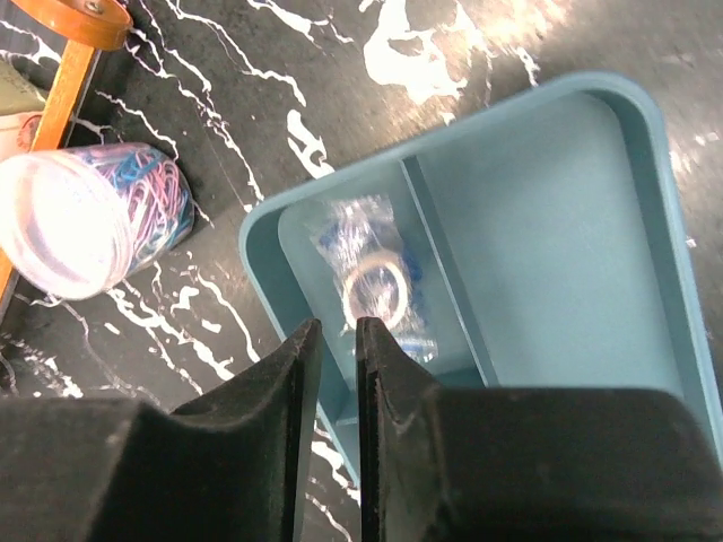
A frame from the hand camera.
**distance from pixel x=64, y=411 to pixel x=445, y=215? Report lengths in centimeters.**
16.5

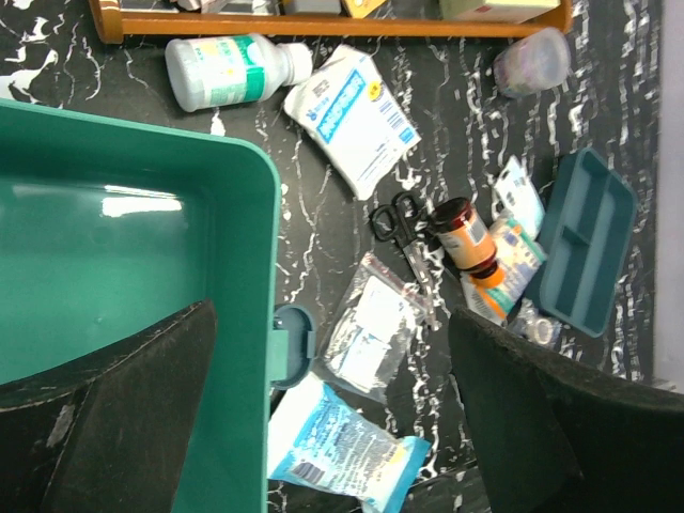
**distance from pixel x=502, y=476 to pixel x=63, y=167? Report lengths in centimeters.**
28.4

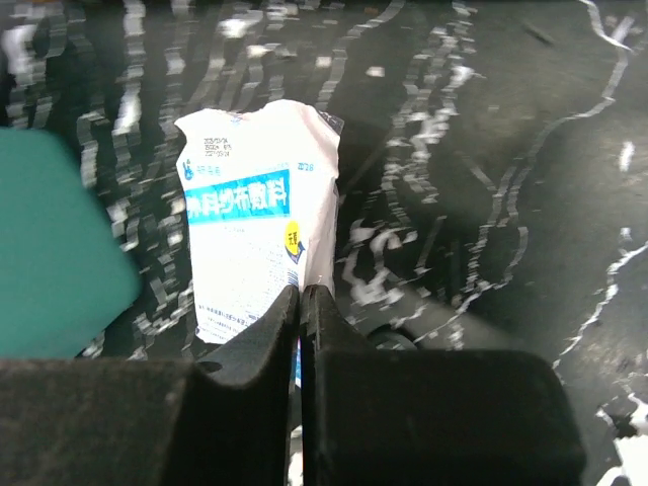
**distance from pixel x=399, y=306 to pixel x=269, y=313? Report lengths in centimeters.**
9.9

